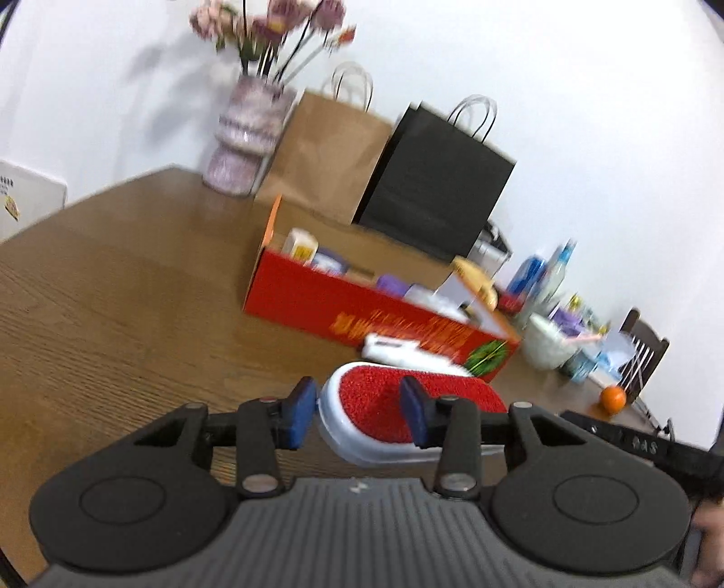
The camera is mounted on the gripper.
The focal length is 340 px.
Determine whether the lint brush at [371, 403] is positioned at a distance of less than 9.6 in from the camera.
Yes.
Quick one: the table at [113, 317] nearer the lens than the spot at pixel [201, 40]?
Yes.
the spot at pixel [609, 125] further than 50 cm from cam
Yes.
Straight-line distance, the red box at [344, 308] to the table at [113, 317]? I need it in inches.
It comes to 8 in.
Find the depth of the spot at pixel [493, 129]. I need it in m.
It's about 0.71 m away.
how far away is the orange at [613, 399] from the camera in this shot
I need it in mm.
Its depth is about 547 mm.
